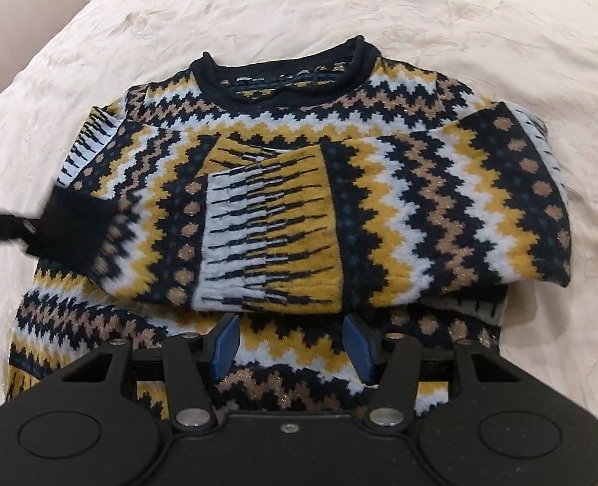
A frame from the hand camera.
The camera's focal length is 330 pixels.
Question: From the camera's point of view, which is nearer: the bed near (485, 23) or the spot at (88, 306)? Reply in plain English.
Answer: Between the bed near (485, 23) and the spot at (88, 306), the one that comes first in depth is the spot at (88, 306).

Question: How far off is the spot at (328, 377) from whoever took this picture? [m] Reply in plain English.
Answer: The spot at (328, 377) is at a depth of 0.153 meters.

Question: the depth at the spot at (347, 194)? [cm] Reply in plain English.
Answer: In this image, the depth of the spot at (347, 194) is roughly 18.2 centimeters.

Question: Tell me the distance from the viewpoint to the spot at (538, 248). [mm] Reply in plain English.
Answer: The distance between the lens and the spot at (538, 248) is 129 millimeters.

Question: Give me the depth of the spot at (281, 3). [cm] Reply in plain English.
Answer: Relative to the camera, the spot at (281, 3) sits at a depth of 33.5 centimeters.

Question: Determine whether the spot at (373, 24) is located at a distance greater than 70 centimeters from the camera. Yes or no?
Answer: no

